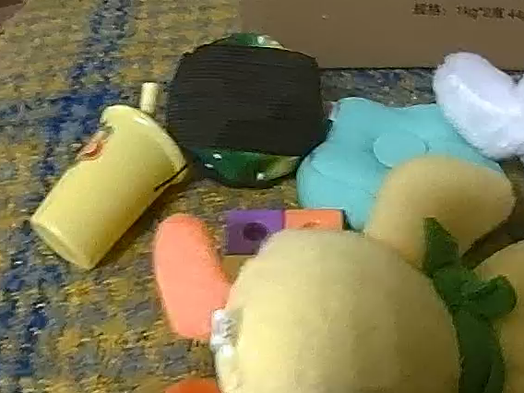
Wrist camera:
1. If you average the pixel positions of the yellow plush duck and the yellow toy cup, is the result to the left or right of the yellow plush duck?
left
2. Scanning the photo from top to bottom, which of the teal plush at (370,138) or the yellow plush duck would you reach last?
the yellow plush duck
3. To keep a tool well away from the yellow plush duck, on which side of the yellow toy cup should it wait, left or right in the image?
left
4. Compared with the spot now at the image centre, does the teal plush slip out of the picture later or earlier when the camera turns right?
later
